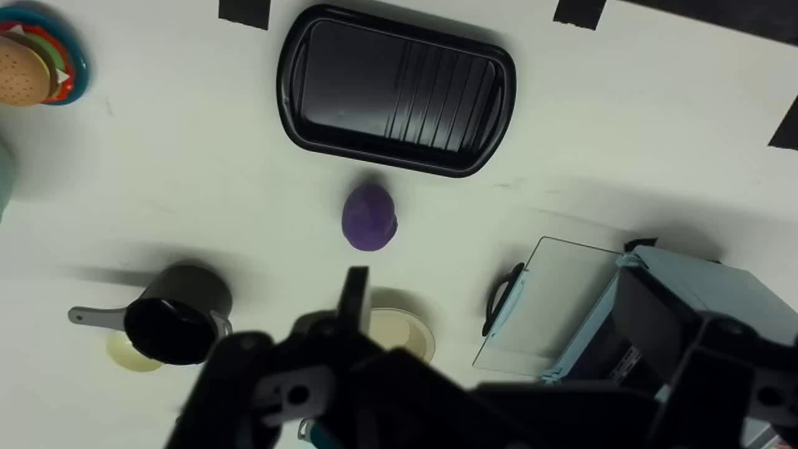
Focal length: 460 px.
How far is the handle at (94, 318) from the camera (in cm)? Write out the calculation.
True size ~ 6.7 cm
Edge pixels: (68, 318), (123, 319)
Size in pixels = sqrt((123 - 68)**2 + (319 - 318)**2) = 55 px
Distance from the camera = focal length * true size / size in pixels = 460 * 6.7 / 55 = 56.0 cm
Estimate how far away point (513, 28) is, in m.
0.489
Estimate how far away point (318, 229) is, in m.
0.608
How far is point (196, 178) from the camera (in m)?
0.560
